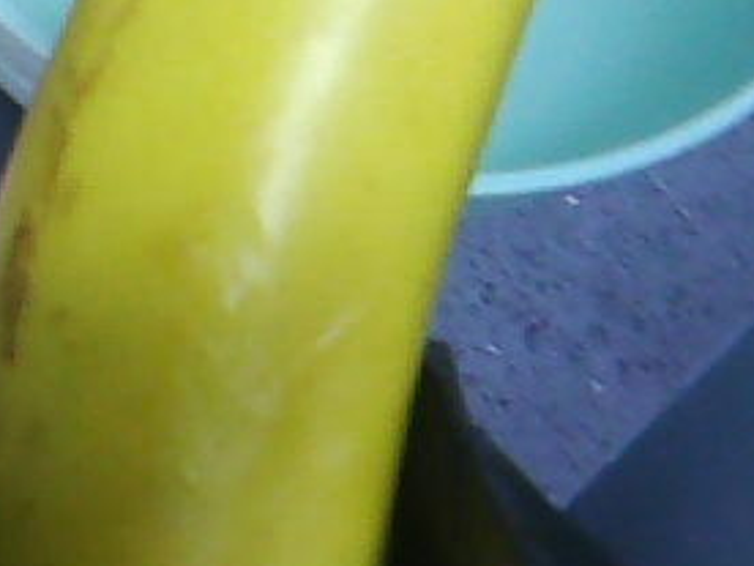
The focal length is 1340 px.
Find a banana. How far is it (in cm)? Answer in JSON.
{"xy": [230, 200], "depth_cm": 9.8}
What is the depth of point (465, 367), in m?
0.289
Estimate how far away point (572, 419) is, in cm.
29.1
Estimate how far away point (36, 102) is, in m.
0.110
